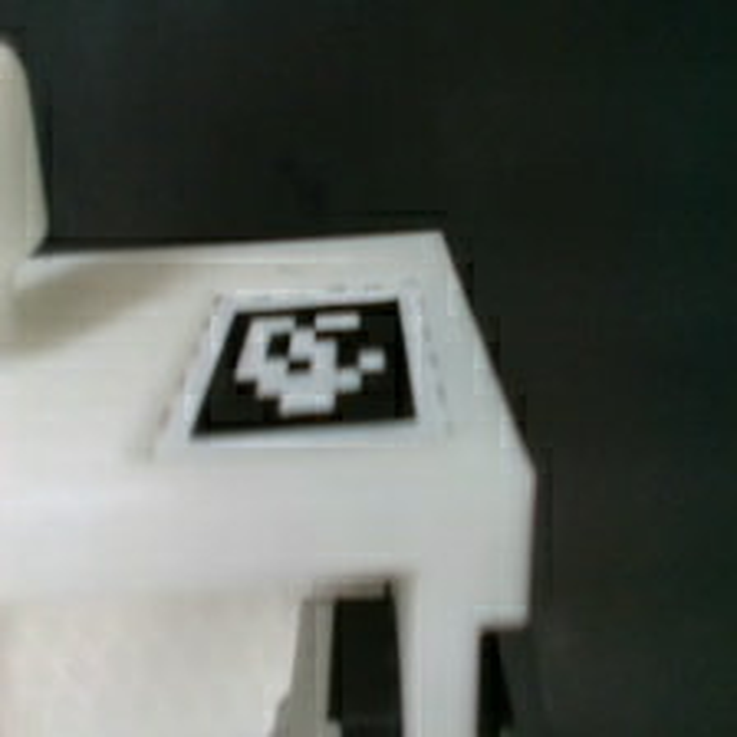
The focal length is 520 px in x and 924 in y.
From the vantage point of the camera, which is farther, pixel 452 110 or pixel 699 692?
pixel 699 692

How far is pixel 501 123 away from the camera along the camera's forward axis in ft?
0.434

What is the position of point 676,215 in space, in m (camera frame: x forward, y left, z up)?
(0.138, -0.080, 0.022)

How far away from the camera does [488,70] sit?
5.11 inches

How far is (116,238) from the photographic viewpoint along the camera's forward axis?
0.446 feet

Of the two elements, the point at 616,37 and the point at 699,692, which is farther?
the point at 699,692

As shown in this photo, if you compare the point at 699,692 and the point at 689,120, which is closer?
the point at 689,120

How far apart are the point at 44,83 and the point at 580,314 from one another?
0.142 meters

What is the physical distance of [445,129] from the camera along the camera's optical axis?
13.2 cm

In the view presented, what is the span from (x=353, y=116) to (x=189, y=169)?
0.043m

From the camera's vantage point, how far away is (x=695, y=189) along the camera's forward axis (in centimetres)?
13.6

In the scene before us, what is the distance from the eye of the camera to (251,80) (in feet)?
0.424

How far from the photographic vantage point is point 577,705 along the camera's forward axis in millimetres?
167

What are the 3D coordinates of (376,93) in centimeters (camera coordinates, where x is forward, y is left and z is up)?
(13.0, -0.1, 3.8)

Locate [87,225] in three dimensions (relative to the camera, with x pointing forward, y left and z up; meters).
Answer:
(0.135, 0.074, 0.020)

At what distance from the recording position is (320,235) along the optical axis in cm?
13.7

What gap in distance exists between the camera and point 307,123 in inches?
5.17

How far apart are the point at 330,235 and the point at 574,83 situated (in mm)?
65

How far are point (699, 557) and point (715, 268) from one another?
0.051m

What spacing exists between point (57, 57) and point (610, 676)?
0.185 metres

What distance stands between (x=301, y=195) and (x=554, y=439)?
0.081 m
